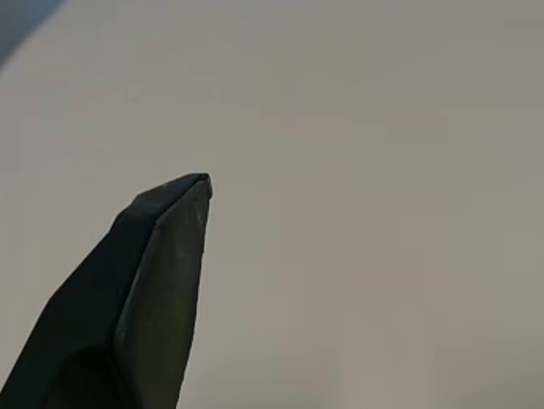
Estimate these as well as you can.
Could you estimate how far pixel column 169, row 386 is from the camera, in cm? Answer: 9.6
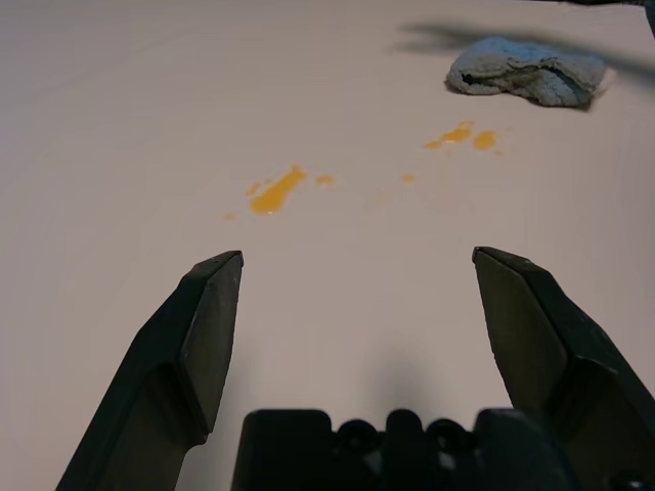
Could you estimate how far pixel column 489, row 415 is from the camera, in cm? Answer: 6.1
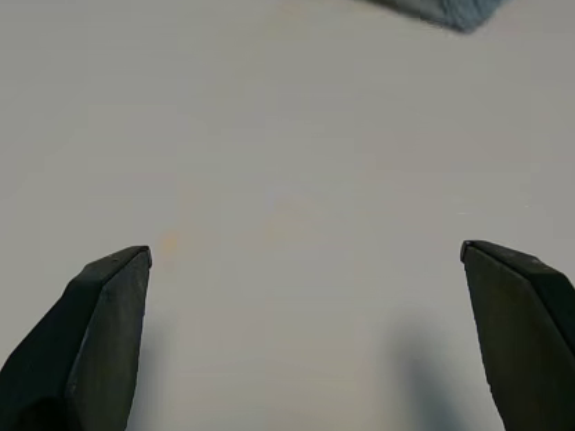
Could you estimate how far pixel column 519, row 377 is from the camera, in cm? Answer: 9.8
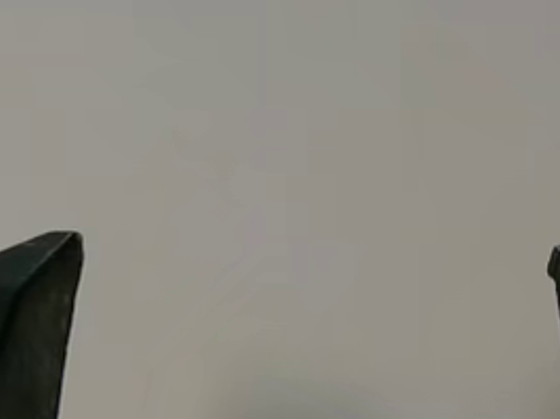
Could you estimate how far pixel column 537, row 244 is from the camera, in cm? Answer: 20.8
